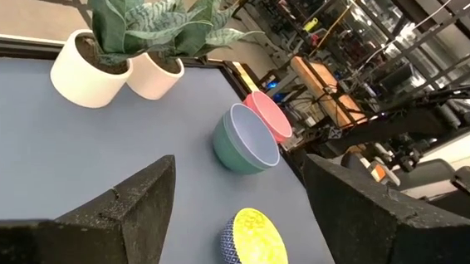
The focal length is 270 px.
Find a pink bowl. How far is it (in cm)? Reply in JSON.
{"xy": [258, 101], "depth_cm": 69.9}
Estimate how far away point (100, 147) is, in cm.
38.3
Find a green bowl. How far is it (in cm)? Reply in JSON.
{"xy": [234, 162], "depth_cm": 53.6}
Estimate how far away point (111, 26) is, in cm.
32.1
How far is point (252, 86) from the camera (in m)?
0.942
